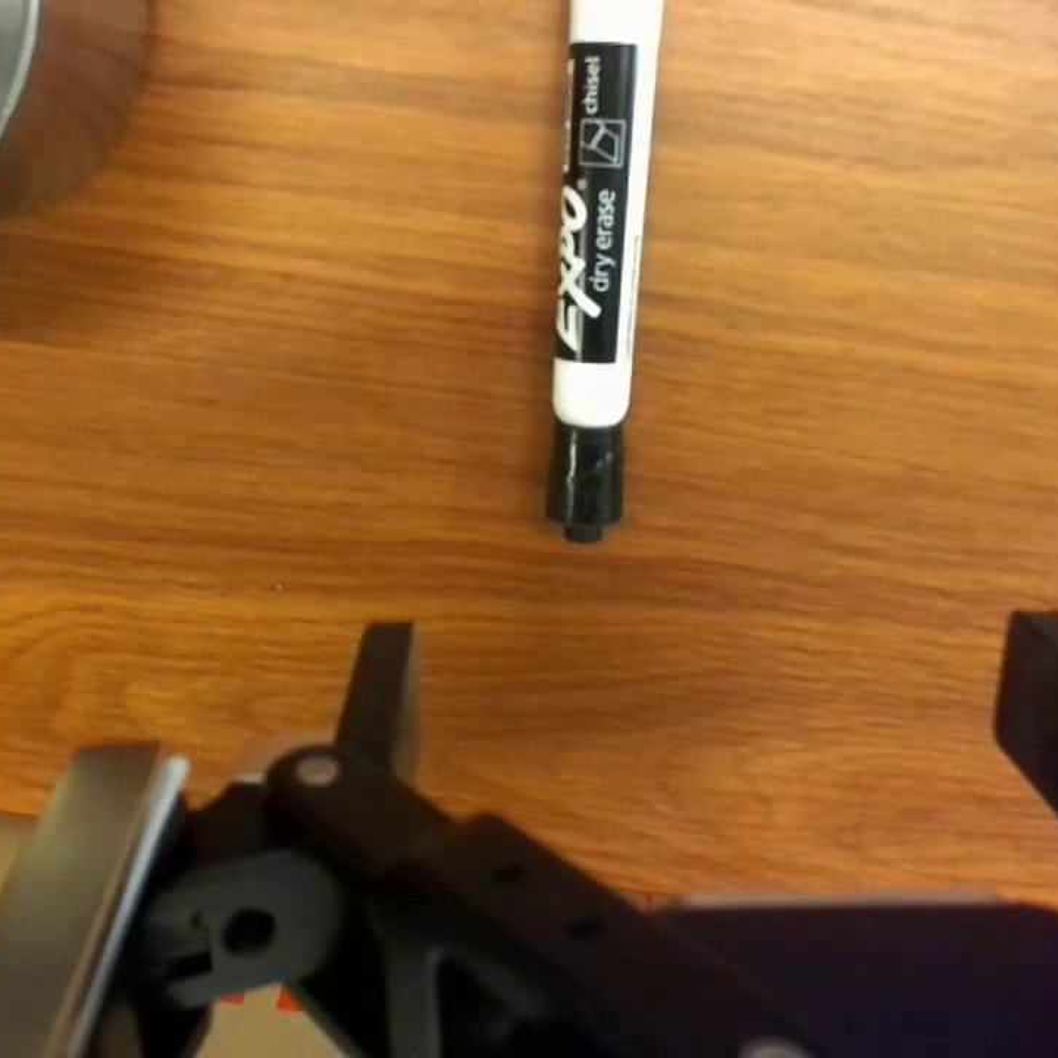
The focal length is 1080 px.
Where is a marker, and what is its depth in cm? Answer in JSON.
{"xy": [601, 343], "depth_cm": 23.5}
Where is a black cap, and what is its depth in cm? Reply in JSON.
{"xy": [588, 450], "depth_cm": 24.6}
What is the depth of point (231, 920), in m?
0.11
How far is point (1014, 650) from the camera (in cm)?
16.0
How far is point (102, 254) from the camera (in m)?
0.25
